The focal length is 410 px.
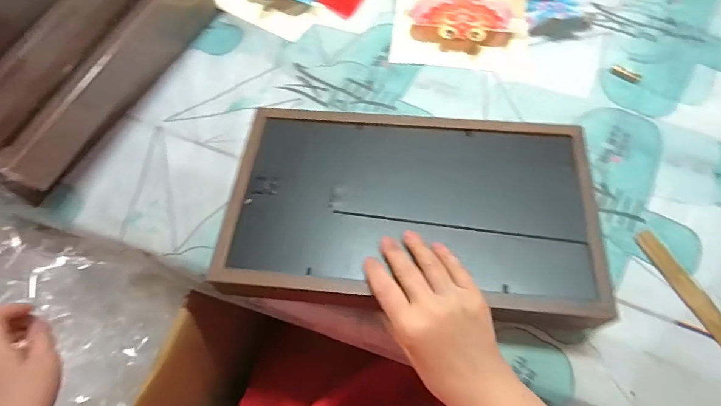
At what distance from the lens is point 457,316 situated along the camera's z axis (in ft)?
1.047

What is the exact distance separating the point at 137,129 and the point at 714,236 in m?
0.651

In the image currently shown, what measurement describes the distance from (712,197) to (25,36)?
0.719 m

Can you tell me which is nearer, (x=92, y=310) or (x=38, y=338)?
(x=38, y=338)

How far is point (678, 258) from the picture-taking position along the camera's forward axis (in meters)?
0.413

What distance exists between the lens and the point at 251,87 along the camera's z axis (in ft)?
1.759

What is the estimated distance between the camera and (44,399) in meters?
0.362

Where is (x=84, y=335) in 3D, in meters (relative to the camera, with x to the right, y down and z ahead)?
(-0.361, 0.173, 0.540)

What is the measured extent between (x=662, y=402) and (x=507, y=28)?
0.455 m

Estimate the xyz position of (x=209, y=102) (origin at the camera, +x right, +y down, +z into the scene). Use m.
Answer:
(-0.191, -0.127, 0.524)

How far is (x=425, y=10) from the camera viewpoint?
0.565m

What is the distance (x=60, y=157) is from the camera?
16.90 inches

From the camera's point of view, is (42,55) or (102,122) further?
(102,122)

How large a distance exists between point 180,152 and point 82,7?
0.603 ft

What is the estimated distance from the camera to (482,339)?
0.320 m

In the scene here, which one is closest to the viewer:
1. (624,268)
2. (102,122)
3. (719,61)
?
(624,268)

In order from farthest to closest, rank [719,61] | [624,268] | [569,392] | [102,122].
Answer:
[719,61] > [102,122] > [624,268] > [569,392]

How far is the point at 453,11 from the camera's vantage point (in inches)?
21.68

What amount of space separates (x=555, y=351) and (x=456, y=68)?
1.149 feet

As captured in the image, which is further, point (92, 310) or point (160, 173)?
point (92, 310)

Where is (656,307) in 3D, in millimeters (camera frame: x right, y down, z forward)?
(282, 100, 394)

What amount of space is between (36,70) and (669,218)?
0.674 m

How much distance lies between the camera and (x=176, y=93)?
539 millimetres
